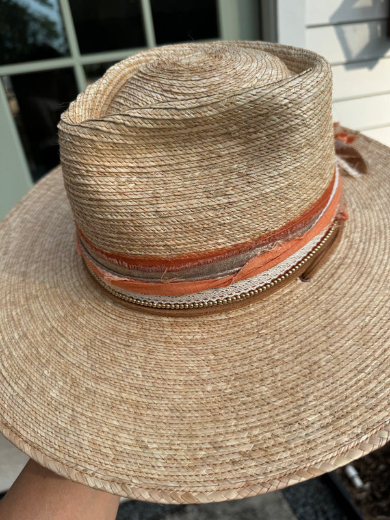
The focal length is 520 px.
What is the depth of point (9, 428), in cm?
31.2
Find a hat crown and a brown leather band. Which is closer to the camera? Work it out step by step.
Hat crown: pixel (197, 147), depth ≈ 30.0 cm
Brown leather band: pixel (270, 288), depth ≈ 33.8 cm
Depths: 30.0 < 33.8
Answer: hat crown
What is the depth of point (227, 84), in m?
0.317
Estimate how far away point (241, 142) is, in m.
0.301
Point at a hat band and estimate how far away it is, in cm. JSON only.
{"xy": [229, 283], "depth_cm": 32.0}
